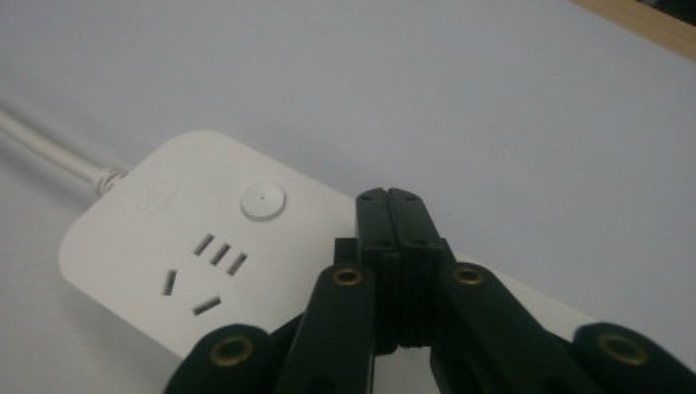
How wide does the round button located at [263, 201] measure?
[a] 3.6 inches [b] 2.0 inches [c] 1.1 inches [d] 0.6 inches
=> [d] 0.6 inches
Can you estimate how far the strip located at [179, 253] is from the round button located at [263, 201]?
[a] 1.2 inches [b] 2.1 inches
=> [a] 1.2 inches
